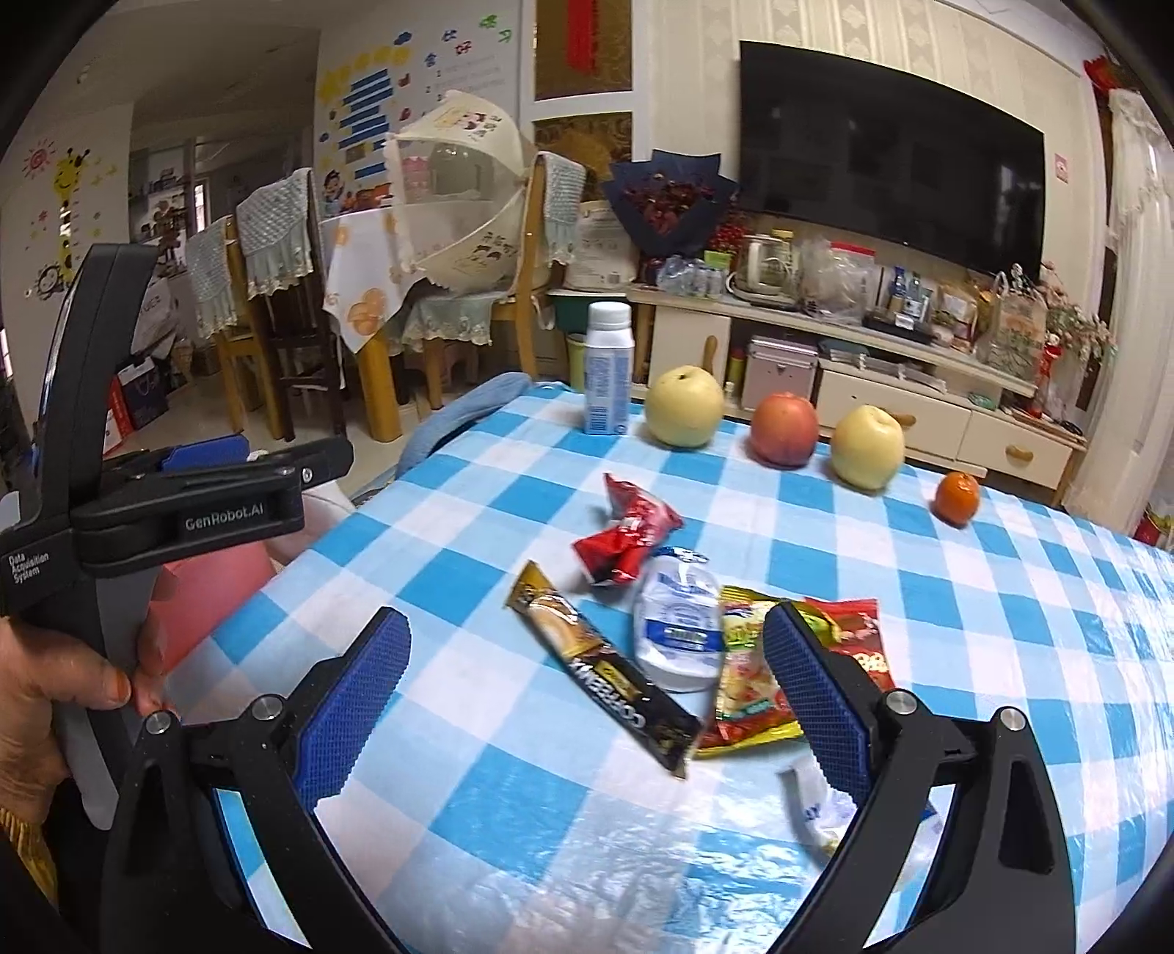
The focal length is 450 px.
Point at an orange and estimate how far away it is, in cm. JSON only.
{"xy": [957, 497], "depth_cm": 32.8}
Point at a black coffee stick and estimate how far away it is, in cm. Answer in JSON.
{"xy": [605, 675], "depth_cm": 21.8}
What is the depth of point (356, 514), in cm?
34.9
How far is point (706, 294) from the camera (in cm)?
127.1
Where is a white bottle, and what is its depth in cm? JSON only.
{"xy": [608, 378], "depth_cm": 43.9}
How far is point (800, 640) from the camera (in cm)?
9.1
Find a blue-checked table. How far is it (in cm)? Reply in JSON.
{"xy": [469, 807], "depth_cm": 16.3}
